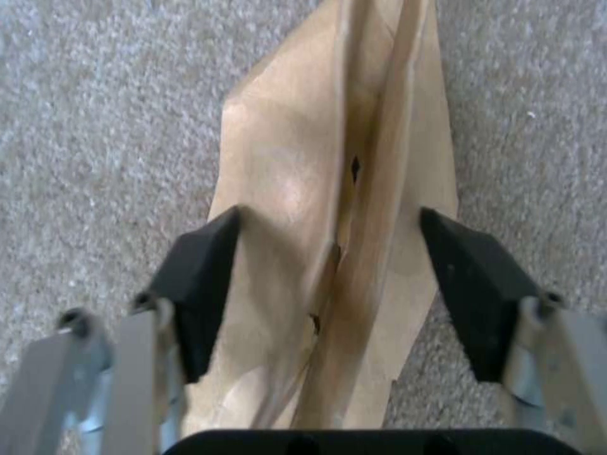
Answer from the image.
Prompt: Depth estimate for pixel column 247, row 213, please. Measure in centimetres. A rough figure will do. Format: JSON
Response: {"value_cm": 14}

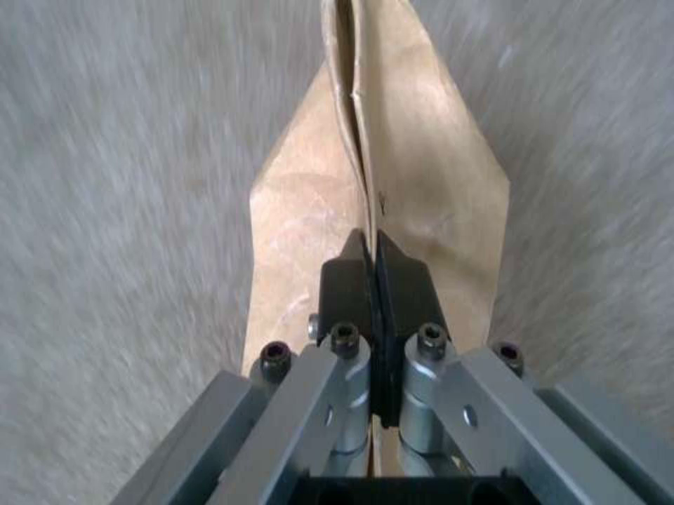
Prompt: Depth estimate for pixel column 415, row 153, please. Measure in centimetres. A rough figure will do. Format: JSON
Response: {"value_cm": 15}

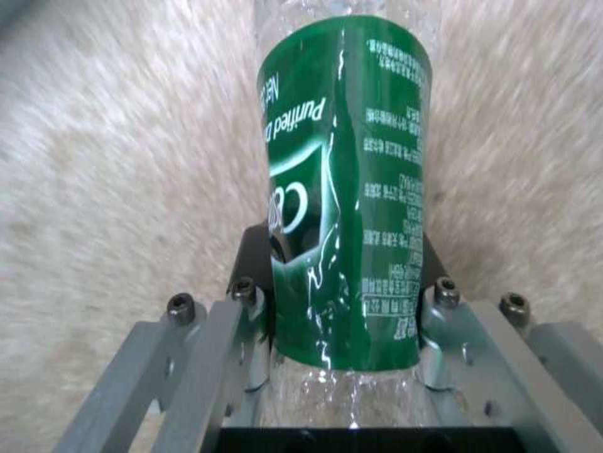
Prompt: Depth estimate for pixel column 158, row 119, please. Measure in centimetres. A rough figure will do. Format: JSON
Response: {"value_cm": 22}

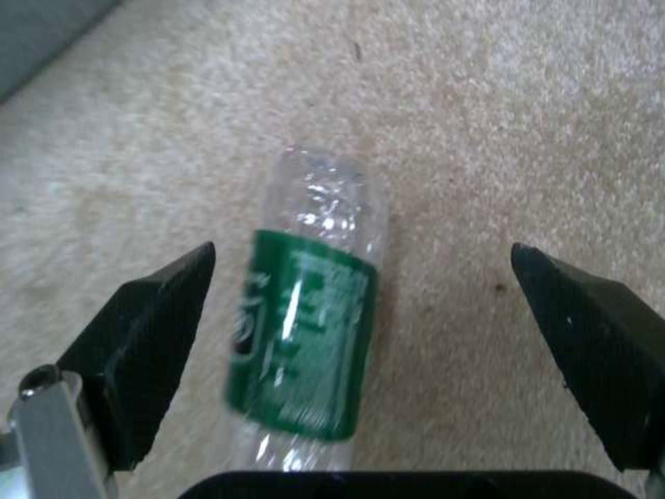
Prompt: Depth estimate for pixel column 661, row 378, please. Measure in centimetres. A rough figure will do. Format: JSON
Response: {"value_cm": 7}

